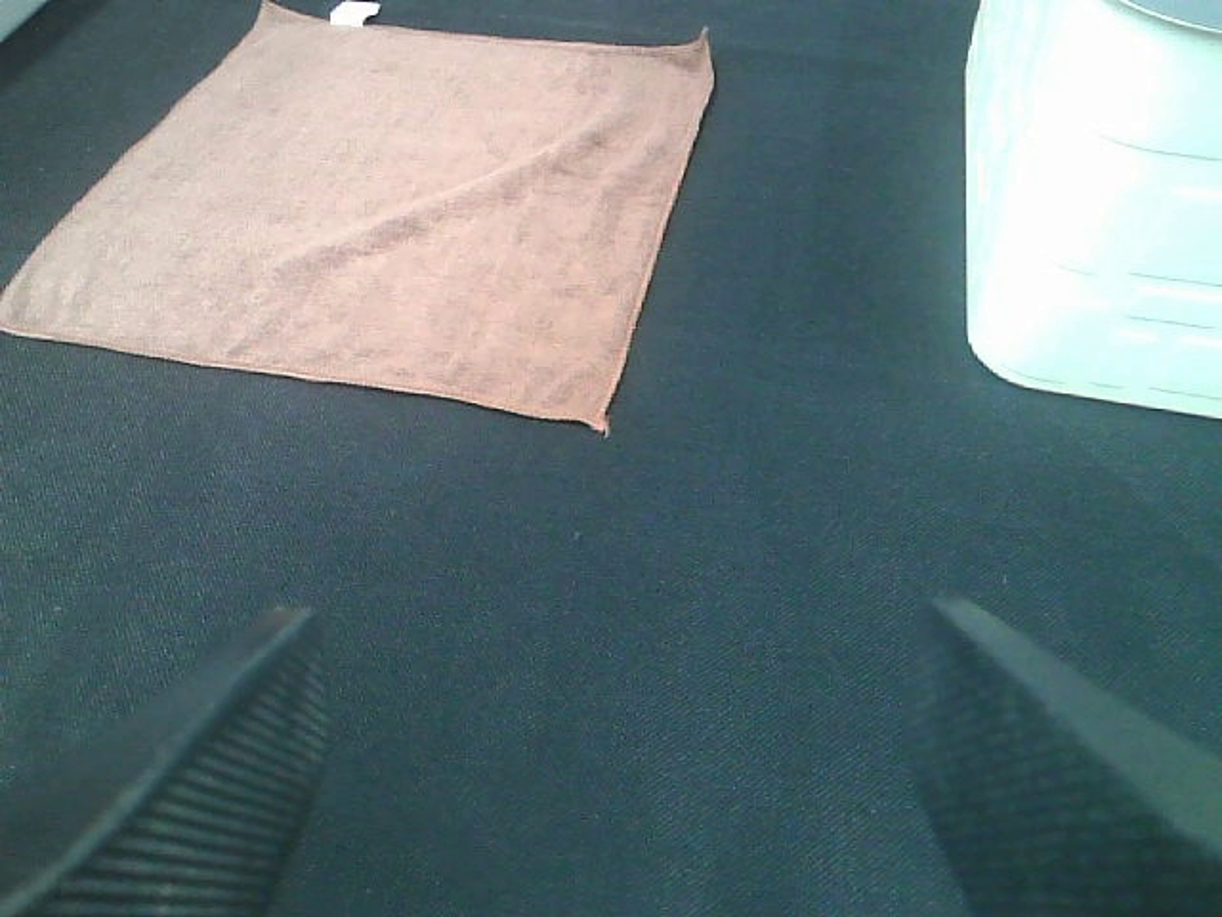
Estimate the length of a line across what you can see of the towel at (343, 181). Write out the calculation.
Real size ≈ 32.7 cm
Edge pixels: (135, 147), (661, 233)
Size in pixels = √((661 - 135)² + (233 - 147)²) = 533 px
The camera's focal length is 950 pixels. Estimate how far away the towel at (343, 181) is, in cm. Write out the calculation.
Distance = focal length · real size / size in pixels = 950 · 32.7 / 533 = 58.3 cm
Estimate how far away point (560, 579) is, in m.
0.407
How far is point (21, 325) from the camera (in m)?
0.497
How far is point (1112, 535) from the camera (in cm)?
42.1
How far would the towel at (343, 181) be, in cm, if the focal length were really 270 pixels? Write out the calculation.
Distance = focal length · real size / size in pixels = 270 · 32.7 / 533 = 16.6 cm
